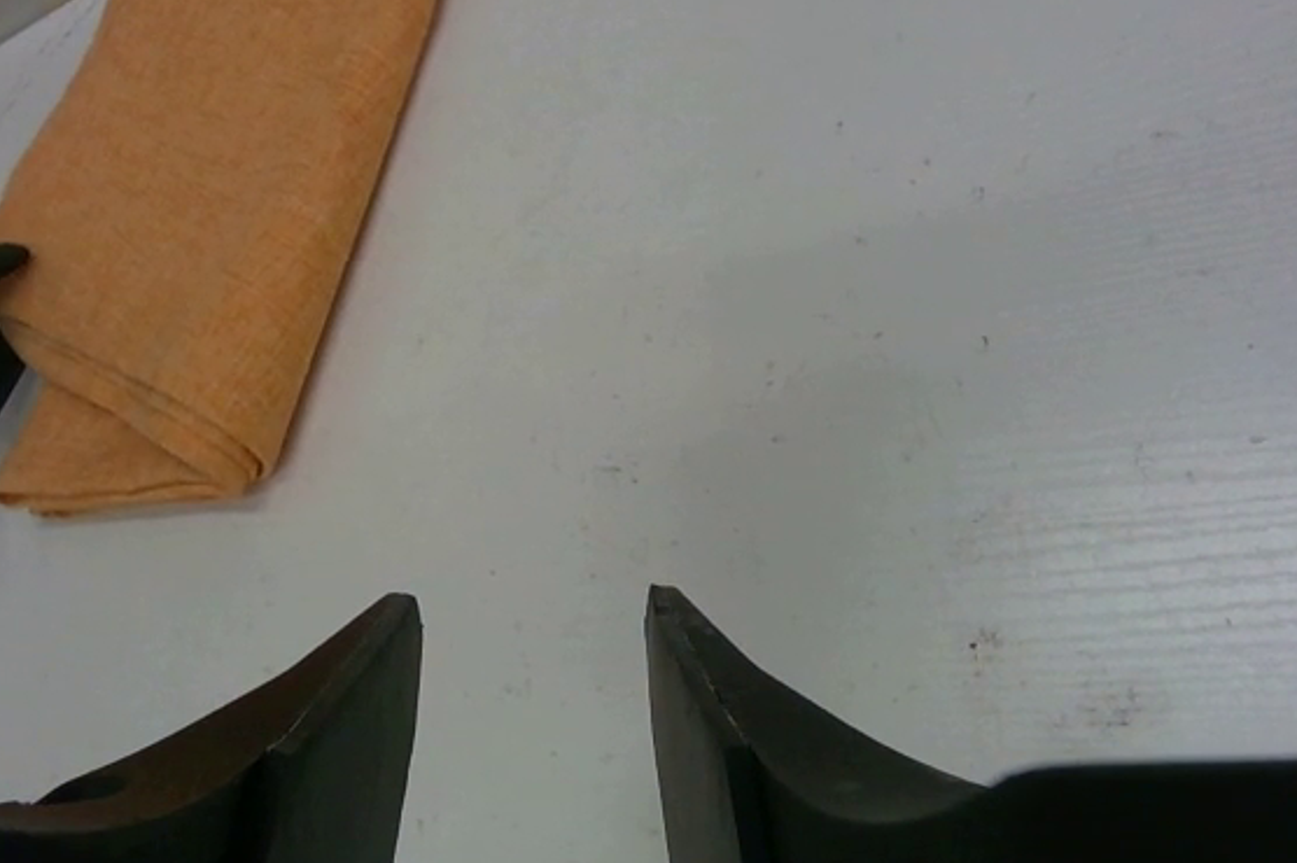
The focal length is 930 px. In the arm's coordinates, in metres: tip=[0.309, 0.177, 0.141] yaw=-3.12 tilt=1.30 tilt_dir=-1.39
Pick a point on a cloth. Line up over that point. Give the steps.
Cloth: pixel (190, 194)
Going straight down, the gripper lands at: (778, 705)
Gap right in the image ≈ -0.250 m
Gap up in the image ≈ 0.256 m
Image right, in the arm's axes = (cos(yaw), sin(yaw)) = (cos(-3.12), sin(-3.12)) = (-1.000, -0.022)
Image up, in the arm's axes = (-sin(yaw), cos(yaw)) = (0.022, -1.000)
Move = gap right × image right + gap up × image up = -0.250 × (-1.000, -0.022) + 0.256 × (0.022, -1.000) = (0.256, -0.251) m
Goal = tip + move = (0.309, 0.177) + (0.256, -0.251) = (0.565, -0.074) m
Length of the move = √(0.256² + (-0.251)²) = 0.359 m
Lined up before the move (within 0.02 m)? 0.359 ≥ 0.02, so no
